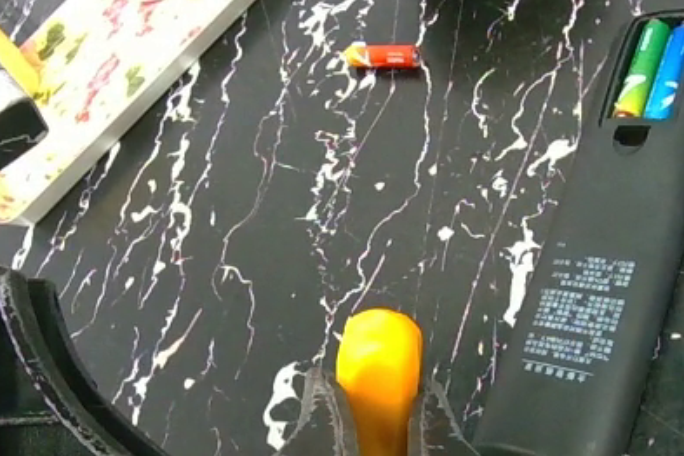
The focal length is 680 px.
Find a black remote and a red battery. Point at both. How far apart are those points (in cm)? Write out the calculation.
Black remote: pixel (630, 254), depth: about 22.0 cm
Red battery: pixel (383, 56), depth: about 34.1 cm
Difference in the image plane: about 13.8 cm
Depth difference = 34.1 - 22.0 = 12.1 cm
Total distance = sqrt(difference in the image plane^2 + depth difference^2) = sqrt(13.8^2 + 12.1^2) = 18.4 cm
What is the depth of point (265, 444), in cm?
27.6
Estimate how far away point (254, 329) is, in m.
0.309
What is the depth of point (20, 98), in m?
0.168
